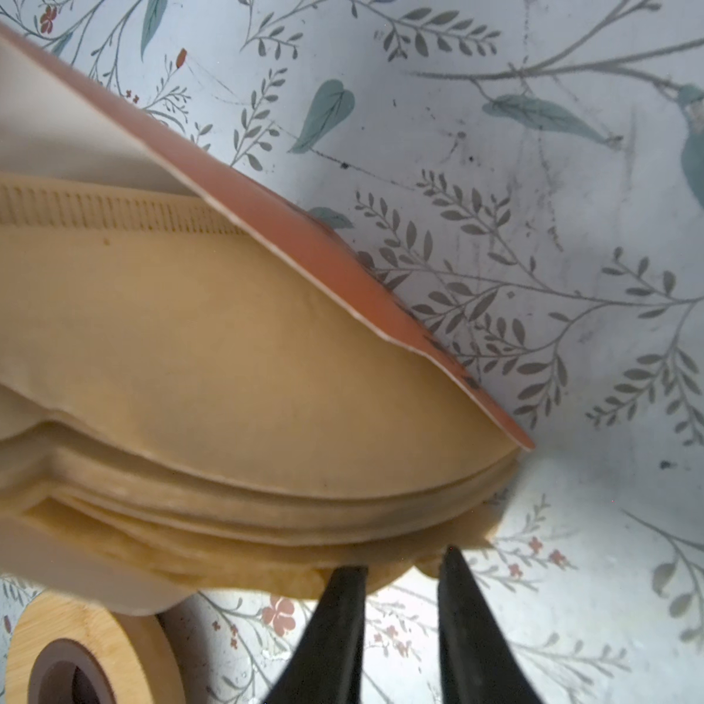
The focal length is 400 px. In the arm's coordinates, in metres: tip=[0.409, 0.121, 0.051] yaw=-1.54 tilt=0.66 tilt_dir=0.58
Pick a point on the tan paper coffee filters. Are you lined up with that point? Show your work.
Tan paper coffee filters: at (200, 341)
Going straight down, the gripper lands at: (402, 564)
Offset right in the image ≈ -0.030 m
Offset up in the image ≈ 0.050 m
Image right, in the arm's axes = (cos(yaw), sin(yaw)) = (cos(-1.54), sin(-1.54)) = (0.031, -1.000)
Image up, in the arm's axes = (-sin(yaw), cos(yaw)) = (1.000, 0.031)
Move = offset right × image right + offset up × image up = -0.030 × (0.031, -1.000) + 0.050 × (1.000, 0.031) = (0.049, 0.032) m
Goal = tip + move = (0.409, 0.121) + (0.049, 0.032) = (0.458, 0.153) m
Length of the move = √(0.049² + 0.032²) = 0.059 m
Lined up (within 0.02 m)? 0.059 ≥ 0.02, so no
